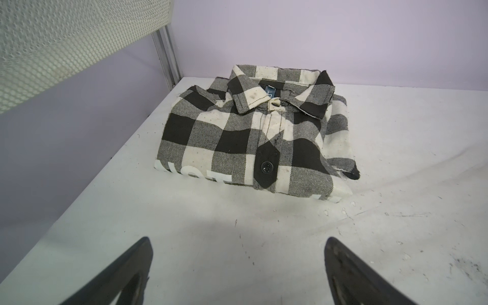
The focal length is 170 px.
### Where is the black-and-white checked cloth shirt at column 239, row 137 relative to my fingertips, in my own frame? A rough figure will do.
1mm to the right, 6mm up, 136mm forward

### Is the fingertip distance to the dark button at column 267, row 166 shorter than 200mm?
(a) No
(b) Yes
b

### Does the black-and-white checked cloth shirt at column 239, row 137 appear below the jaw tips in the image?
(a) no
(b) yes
a

